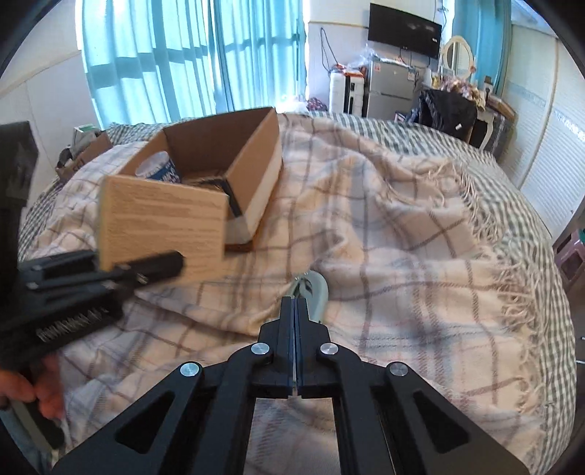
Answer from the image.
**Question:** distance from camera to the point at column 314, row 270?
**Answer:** 8.2 inches

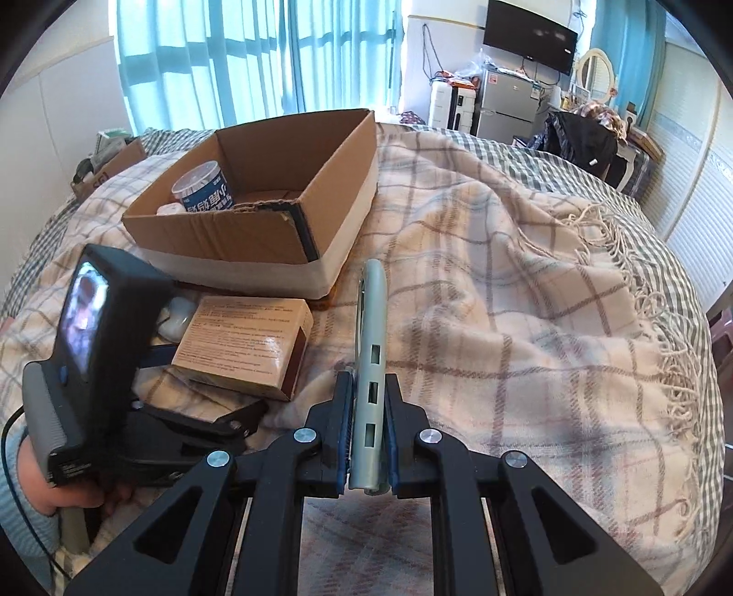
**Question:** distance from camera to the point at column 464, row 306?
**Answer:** 7.5 inches

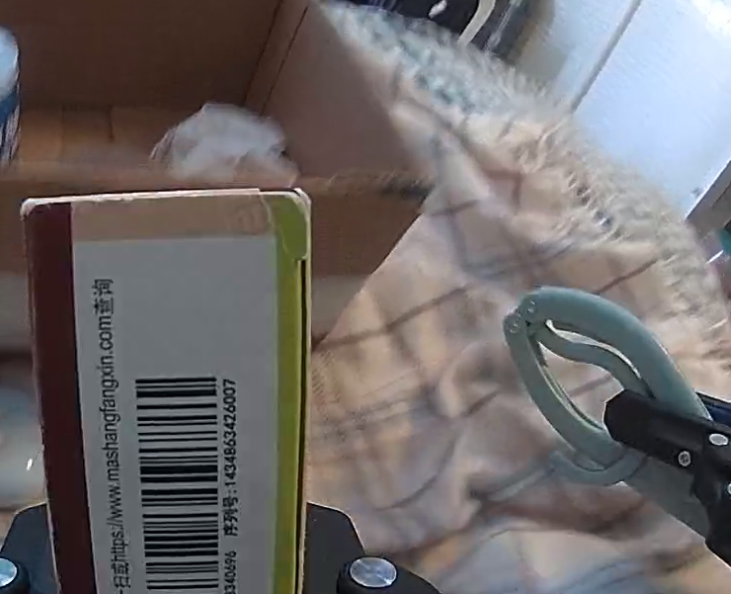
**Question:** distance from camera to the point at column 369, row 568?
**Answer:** 3.3 inches

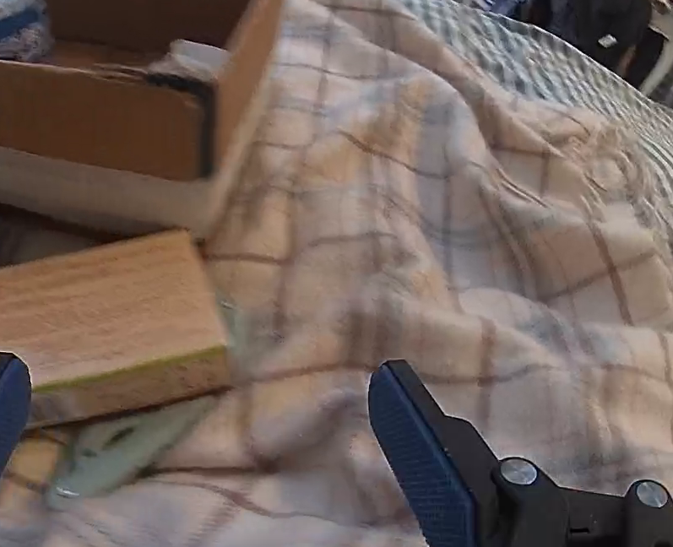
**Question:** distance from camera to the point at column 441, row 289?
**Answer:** 10.0 inches

